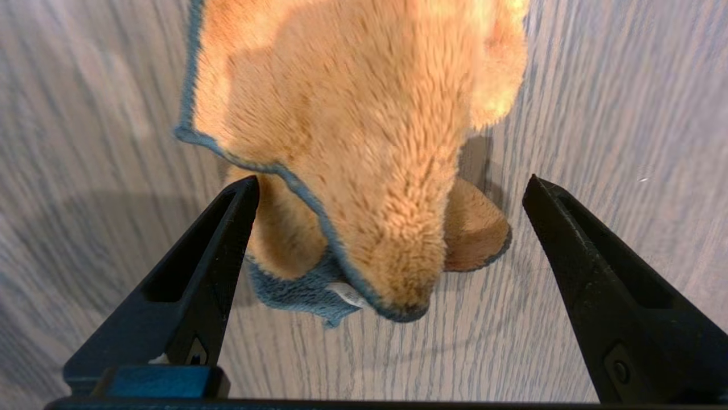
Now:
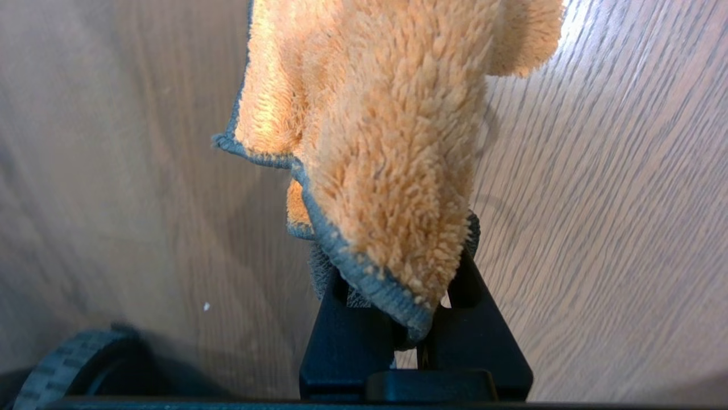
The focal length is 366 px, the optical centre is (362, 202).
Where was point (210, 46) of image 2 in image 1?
out of view
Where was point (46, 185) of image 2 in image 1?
out of view
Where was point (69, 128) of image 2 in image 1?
out of view
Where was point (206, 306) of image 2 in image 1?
out of view
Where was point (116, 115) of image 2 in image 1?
out of view
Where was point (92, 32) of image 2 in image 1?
out of view
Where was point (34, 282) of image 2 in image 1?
out of view
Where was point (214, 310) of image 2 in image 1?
out of view
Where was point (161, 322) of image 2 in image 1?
out of view
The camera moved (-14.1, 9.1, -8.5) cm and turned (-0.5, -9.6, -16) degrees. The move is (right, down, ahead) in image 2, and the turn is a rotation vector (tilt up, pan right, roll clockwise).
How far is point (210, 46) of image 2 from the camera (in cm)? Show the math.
Match in image 1: out of view, so can't triangulate
Estimated depth ≈ 28.5 cm
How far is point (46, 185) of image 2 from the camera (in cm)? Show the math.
Match in image 1: out of view, so can't triangulate
Estimated depth ≈ 38.2 cm
